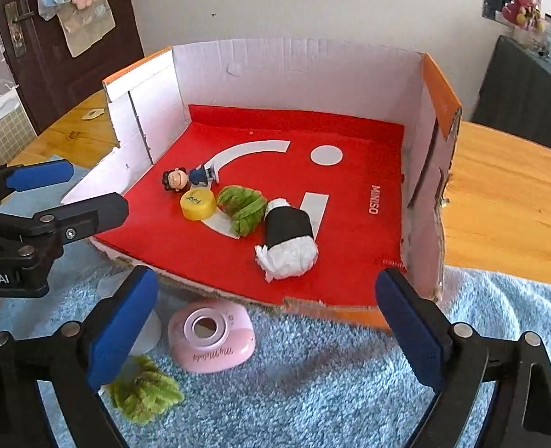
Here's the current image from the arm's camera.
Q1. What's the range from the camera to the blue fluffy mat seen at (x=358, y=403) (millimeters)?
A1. 131 mm

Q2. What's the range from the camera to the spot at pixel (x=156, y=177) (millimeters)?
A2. 266 mm

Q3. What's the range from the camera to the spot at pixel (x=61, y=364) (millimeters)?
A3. 52 mm

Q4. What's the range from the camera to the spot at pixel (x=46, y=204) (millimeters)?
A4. 259 mm

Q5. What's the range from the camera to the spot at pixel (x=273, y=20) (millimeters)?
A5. 1003 mm

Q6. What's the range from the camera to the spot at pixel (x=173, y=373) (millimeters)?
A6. 149 mm

